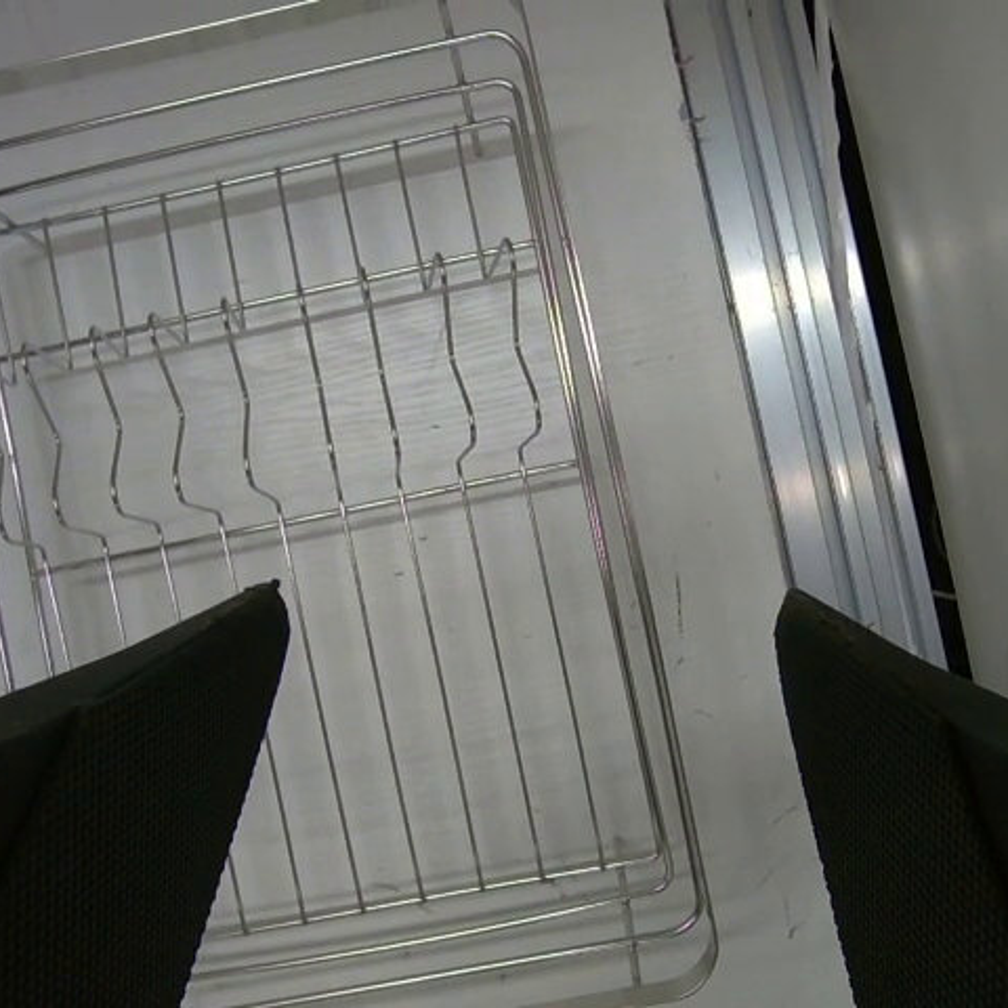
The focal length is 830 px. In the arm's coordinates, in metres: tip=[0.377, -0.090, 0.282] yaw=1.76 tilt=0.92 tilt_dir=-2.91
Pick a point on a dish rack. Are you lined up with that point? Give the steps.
Dish rack: pixel (257, 345)
Spot straight below the gripper: (576, 565)
Offset right in the image: about -0.165 m
Offset up in the image: about 0.111 m
Image right, in the arm's axes = (cos(yaw), sin(yaw)) = (cos(1.76), sin(1.76)) = (-0.188, 0.982)
Image up, in the arm's axes = (-sin(yaw), cos(yaw)) = (-0.982, -0.188)
Move = offset right * image right + offset up * image up = -0.165 * (-0.188, 0.982) + 0.111 * (-0.982, -0.188) = (-0.078, -0.183) m
New position = tip + move = (0.377, -0.090) + (-0.078, -0.183) = (0.299, -0.273) m
Length of the move = sqrt((-0.078)^2 + (-0.183)^2) = 0.199 m
Lined up (within 0.02 m)? 0.199 >= 0.02, so no
